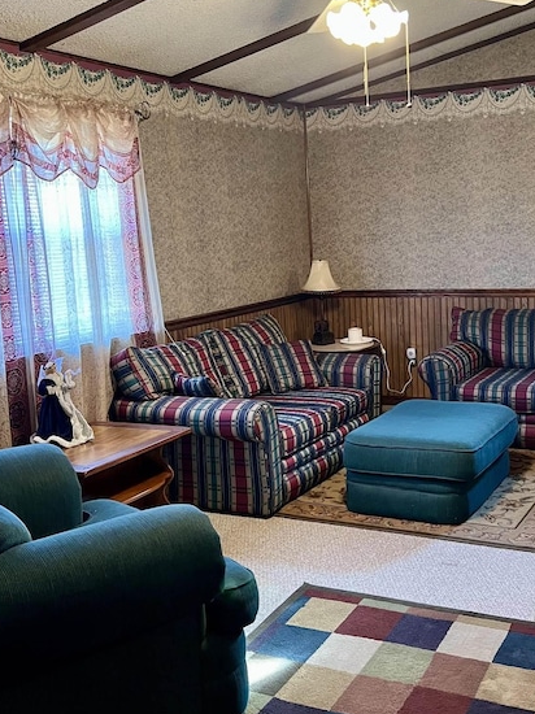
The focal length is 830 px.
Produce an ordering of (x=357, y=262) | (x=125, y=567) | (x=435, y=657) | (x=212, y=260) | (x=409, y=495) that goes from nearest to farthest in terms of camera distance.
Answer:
(x=125, y=567) < (x=435, y=657) < (x=409, y=495) < (x=212, y=260) < (x=357, y=262)

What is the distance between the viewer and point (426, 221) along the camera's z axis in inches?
248

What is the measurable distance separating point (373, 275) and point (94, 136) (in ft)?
9.33

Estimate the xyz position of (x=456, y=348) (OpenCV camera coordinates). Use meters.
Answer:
(1.28, -0.06, 5.61)

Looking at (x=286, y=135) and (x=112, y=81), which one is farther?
(x=286, y=135)

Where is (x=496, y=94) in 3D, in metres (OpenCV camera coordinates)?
(1.66, -1.91, 5.88)

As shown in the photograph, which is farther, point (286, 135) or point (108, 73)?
point (286, 135)

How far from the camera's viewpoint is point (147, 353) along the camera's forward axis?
468 centimetres

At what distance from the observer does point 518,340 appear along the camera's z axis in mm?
5682

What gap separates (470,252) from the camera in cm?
617

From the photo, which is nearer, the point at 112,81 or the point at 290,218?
the point at 112,81

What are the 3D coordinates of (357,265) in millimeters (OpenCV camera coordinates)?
(723, -734, 6619)

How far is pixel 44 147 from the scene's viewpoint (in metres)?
4.10

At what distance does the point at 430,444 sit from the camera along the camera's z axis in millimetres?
3968

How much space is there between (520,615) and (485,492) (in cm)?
121

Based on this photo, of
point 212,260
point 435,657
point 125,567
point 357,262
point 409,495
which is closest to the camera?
point 125,567

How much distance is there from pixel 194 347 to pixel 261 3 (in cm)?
195

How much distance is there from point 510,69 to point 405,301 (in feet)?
6.19

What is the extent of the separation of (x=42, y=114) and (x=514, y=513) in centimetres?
302

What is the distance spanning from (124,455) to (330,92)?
147 inches

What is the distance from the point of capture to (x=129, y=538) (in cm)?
225

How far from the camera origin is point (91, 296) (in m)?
4.46

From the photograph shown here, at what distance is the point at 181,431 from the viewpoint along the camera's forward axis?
13.7 feet
